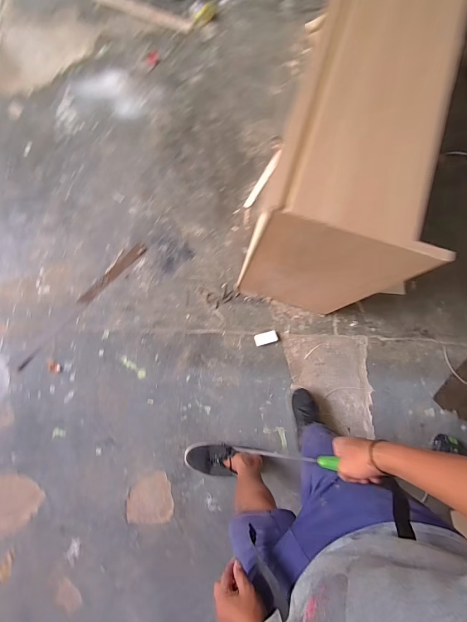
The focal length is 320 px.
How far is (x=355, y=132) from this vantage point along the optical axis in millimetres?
712

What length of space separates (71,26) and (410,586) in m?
2.300

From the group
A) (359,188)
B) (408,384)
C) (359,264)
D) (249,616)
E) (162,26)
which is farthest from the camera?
(162,26)

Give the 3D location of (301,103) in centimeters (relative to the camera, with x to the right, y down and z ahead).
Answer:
(15.1, -48.0, 74.3)

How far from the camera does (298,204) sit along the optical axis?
67.8 centimetres

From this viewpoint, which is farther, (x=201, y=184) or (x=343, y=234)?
(x=201, y=184)

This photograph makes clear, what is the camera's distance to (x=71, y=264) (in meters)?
1.279

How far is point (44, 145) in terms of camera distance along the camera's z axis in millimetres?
1369

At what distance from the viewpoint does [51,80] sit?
56.90 inches

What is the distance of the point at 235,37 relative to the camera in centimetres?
158.0

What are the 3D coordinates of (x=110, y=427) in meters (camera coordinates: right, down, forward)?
(-0.481, 0.447, 1.191)

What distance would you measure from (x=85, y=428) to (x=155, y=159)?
1174 millimetres

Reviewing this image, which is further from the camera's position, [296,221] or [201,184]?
[201,184]

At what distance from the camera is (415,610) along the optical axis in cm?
21.0

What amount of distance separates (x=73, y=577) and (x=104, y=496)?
0.275m

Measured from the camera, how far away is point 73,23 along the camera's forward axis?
60.29 inches

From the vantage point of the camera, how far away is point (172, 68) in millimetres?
1523

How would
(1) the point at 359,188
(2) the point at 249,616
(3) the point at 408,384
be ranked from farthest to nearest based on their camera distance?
(3) the point at 408,384, (1) the point at 359,188, (2) the point at 249,616

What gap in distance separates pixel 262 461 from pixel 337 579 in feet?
3.300

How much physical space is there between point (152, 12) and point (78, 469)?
2.190m

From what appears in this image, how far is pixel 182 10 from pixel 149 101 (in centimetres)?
58.5

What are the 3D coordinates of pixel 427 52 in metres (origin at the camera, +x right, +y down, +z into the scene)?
(0.423, -0.576, 0.739)

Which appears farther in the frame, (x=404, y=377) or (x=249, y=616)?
(x=404, y=377)
